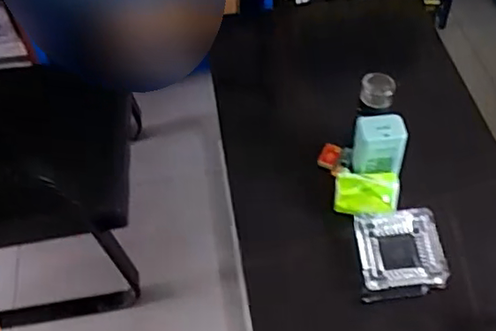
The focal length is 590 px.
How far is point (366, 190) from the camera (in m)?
1.171
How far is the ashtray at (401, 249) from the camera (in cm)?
114.2
